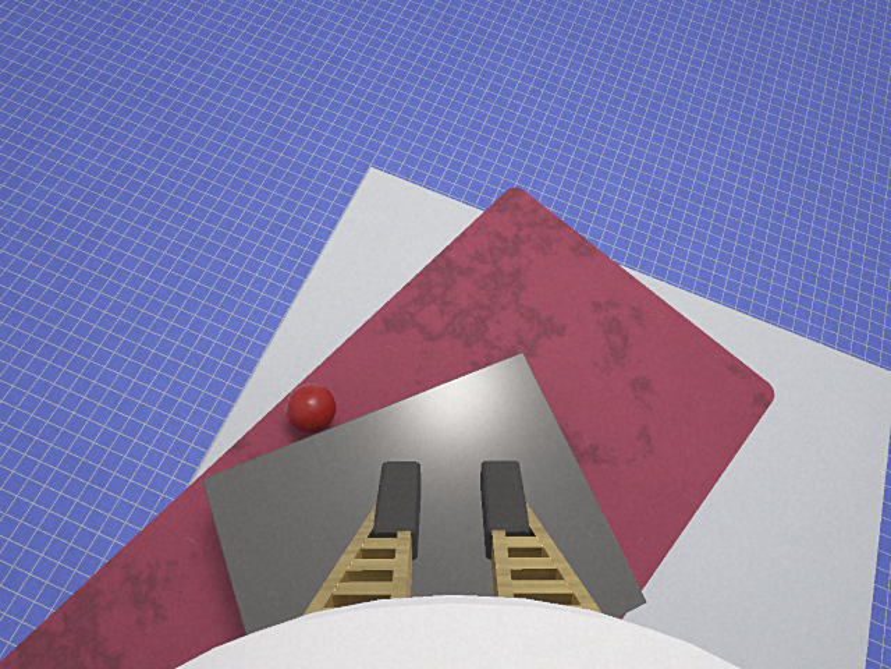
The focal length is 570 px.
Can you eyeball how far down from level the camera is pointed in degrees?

68°

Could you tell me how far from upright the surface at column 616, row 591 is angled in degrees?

90°

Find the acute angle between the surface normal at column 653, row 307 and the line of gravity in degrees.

0°

